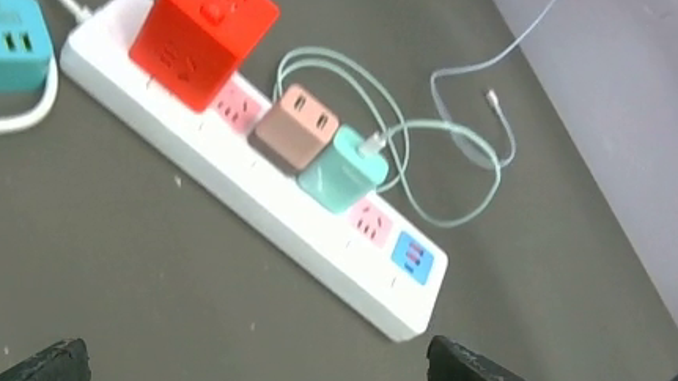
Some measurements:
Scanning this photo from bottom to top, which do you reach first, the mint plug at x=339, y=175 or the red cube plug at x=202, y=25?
the mint plug
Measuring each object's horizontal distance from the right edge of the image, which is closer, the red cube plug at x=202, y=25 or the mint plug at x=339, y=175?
the mint plug
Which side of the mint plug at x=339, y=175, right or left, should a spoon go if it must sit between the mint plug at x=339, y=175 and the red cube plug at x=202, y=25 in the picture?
left
